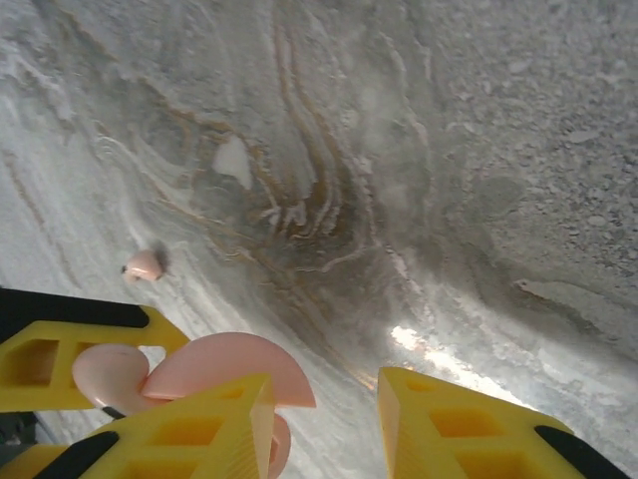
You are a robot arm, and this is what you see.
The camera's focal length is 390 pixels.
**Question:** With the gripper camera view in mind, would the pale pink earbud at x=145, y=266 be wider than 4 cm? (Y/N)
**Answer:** N

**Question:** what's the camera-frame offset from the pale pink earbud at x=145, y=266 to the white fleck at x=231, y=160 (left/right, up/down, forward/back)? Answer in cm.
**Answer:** right 4.9, up 4.5, back 3.2

